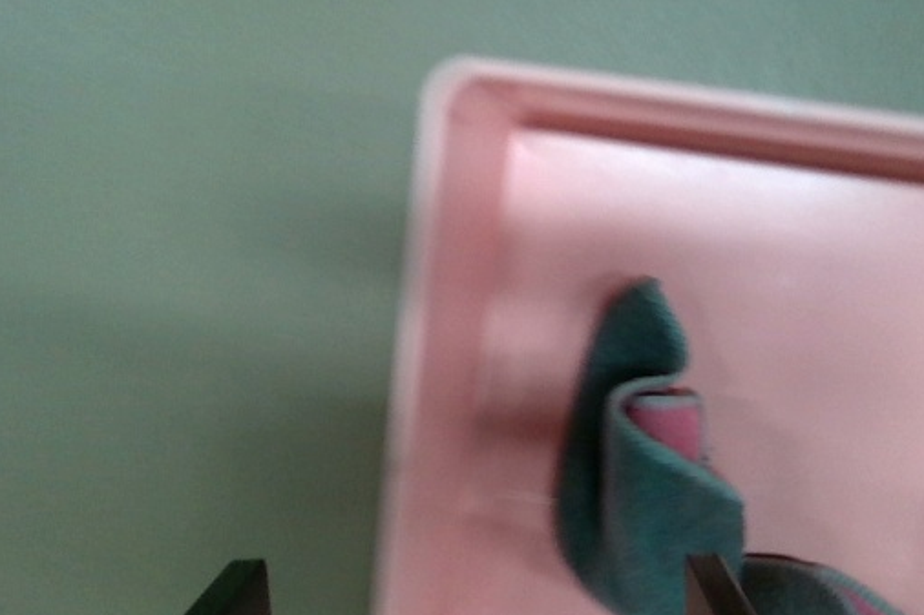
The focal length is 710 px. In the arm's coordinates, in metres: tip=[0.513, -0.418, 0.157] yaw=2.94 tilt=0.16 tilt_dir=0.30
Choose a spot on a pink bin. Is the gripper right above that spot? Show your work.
Pink bin: at (884, 280)
Spot straight below the gripper: (548, 375)
Gap right in the image ≈ 0.141 m
Gap up in the image ≈ 0.043 m
Image right, in the arm's axes = (cos(yaw), sin(yaw)) = (cos(2.94), sin(2.94)) = (-0.980, 0.200)
Image up, in the arm's axes = (-sin(yaw), cos(yaw)) = (-0.200, -0.980)
Move = gap right · image right + gap up · image up = 0.141 · (-0.980, 0.200) + 0.043 · (-0.200, -0.980) = (-0.147, -0.014) m
New position = tip + move = (0.513, -0.418) + (-0.147, -0.014) = (0.366, -0.432) m
Distance to move = √((-0.147)² + (-0.014)²) = 0.148 m
Lined up (within 0.02 m)? 0.148 ≥ 0.02, so no
